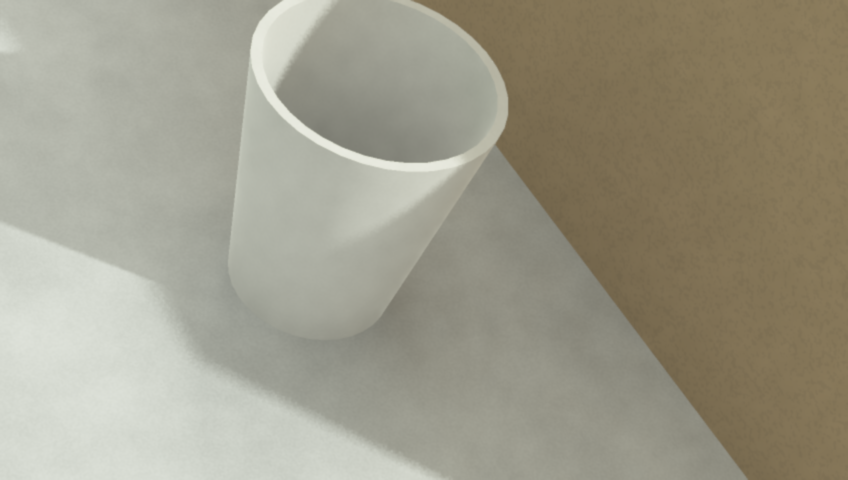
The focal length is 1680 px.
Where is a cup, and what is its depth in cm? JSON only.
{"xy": [333, 201], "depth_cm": 43.9}
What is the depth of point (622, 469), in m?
0.491
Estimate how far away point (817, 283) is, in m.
0.461
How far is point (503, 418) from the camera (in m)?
0.491
